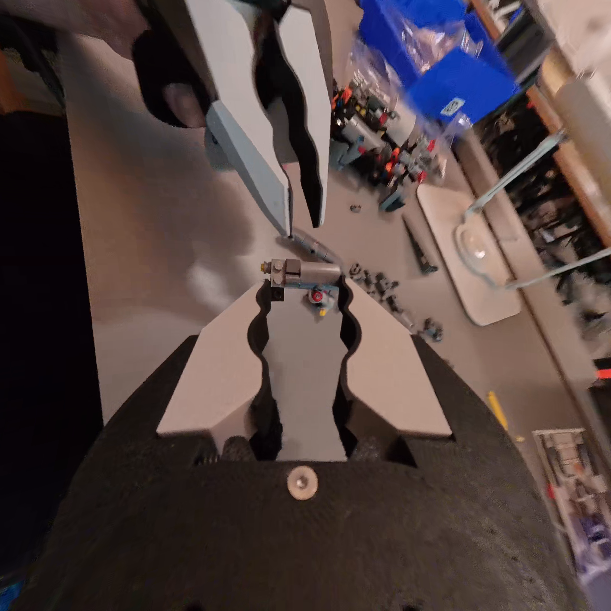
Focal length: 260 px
In three-dimensional space, how far apart are pixel 495,260 and pixel 146,254? In metres, please. No need to be exact.
0.50 meters
Determine whether pixel 593,480 or pixel 146,254 is closer to the camera.
pixel 146,254
the depth at pixel 522,298? In metres, please. No need to be exact.
0.44 meters
How much further from the lens than pixel 311,393 is pixel 495,260? In metres, please. No need to be exact.
0.23 meters
